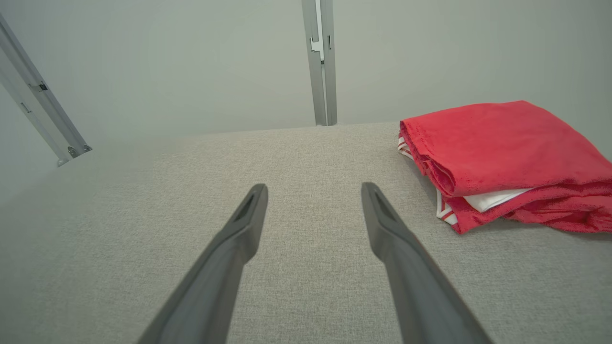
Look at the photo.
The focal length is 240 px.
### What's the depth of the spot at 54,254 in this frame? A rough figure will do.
11 in

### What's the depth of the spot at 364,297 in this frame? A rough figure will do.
8 in

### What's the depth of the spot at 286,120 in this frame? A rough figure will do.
32 in

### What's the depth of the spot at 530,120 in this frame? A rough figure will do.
11 in

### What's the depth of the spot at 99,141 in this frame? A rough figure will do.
37 in

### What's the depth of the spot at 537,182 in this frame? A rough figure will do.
9 in

